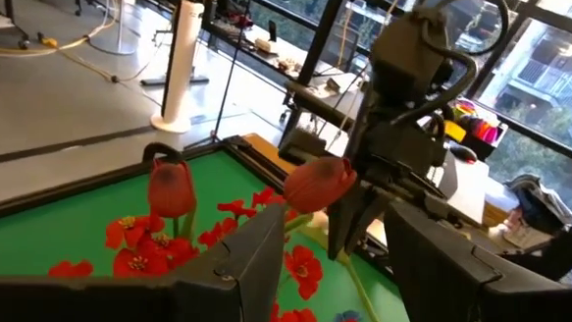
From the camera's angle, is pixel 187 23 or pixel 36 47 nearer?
pixel 187 23

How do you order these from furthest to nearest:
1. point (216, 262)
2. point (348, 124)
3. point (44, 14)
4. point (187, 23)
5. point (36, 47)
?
point (44, 14) → point (36, 47) → point (187, 23) → point (348, 124) → point (216, 262)

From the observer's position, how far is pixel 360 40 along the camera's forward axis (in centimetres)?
310.4

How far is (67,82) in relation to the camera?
8.207 feet

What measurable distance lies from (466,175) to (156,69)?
3010mm

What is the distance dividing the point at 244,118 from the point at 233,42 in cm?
94.9

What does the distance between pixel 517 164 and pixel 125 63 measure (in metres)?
3.843

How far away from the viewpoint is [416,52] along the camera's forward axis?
27.2cm

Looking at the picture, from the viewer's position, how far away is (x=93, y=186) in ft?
2.049

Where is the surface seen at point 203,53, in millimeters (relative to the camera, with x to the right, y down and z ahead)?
(-1028, -1345, 4012)

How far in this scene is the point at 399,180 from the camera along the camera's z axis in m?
0.306

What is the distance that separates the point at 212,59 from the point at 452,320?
424.6 cm

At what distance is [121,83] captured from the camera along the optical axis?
277.4cm

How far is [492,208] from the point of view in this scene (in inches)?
105.07

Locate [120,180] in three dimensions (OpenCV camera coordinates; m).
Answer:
(-0.343, 0.040, 0.667)

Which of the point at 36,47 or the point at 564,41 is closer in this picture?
the point at 564,41

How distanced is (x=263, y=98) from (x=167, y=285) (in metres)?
3.614

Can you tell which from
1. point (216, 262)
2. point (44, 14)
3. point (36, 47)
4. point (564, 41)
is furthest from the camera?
point (44, 14)

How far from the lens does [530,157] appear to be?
9.095 ft

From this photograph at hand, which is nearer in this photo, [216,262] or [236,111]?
[216,262]

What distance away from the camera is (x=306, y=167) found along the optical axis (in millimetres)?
201

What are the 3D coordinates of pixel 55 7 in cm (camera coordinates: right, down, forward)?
(-255.4, -170.3, 359.2)

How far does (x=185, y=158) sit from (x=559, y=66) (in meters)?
3.109
